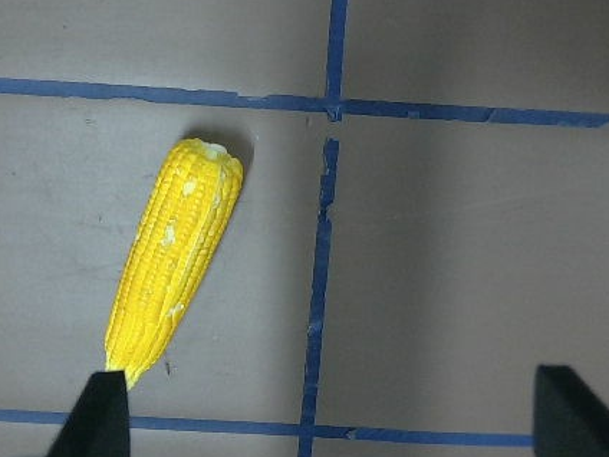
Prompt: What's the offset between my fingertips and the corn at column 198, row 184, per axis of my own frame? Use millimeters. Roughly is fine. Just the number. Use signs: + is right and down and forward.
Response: (-59, -7, 238)

